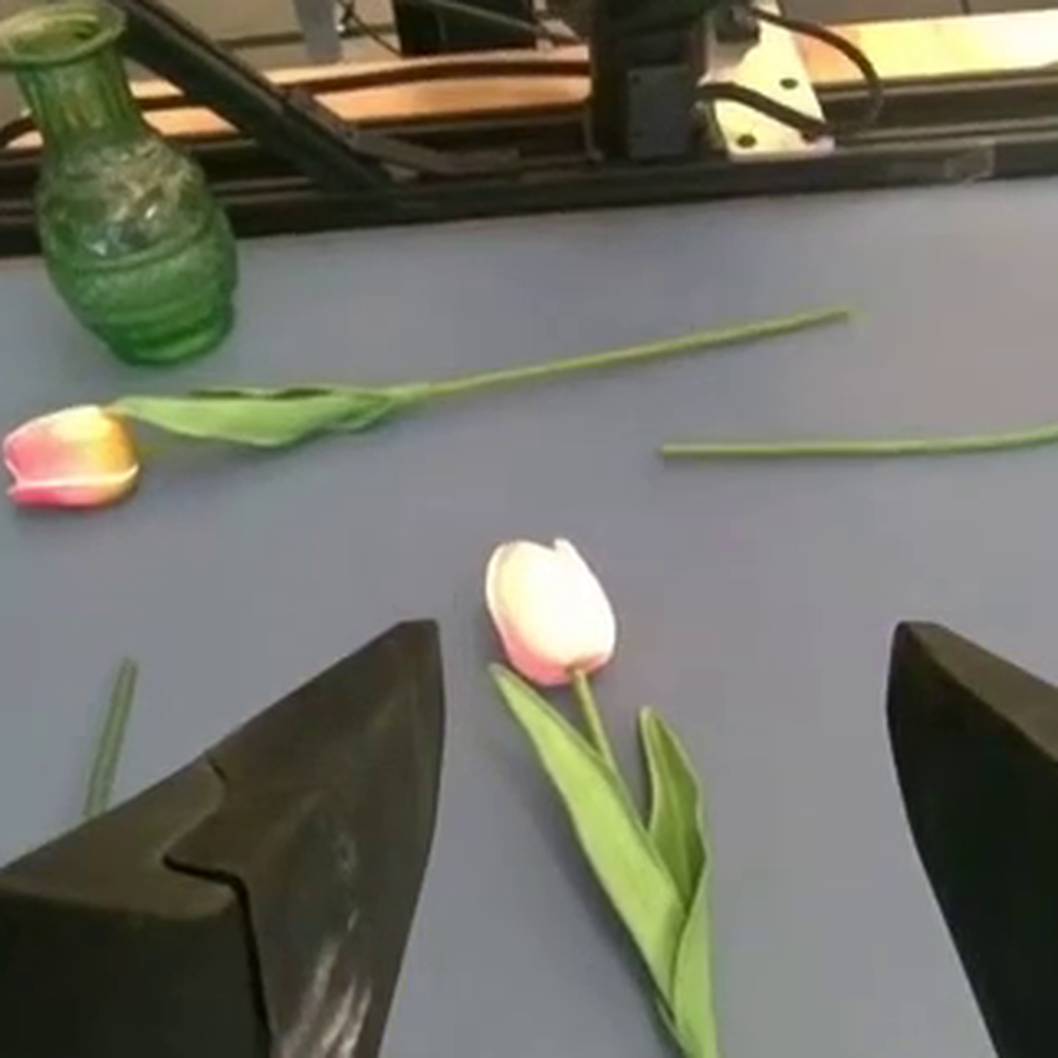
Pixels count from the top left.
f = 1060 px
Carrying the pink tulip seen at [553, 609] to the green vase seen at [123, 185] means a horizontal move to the left in the frame.
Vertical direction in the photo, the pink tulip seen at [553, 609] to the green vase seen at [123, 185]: up.
